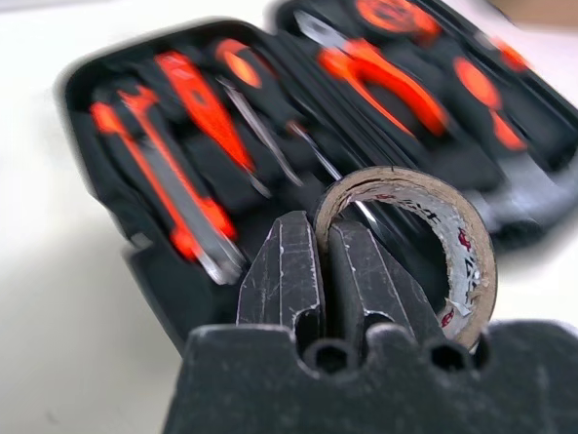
### The small dark tape roll at (462, 248) vs point (543, 329): is the first one nearer the camera? Answer yes or no.
no

### Which is further off, point (390, 259) or point (463, 105)?
point (463, 105)

### From the camera, how far is point (324, 40)? Report lengths in cm.
27.9

### From the camera's point of view, which is nearer: point (236, 276) or point (269, 38)?
point (236, 276)

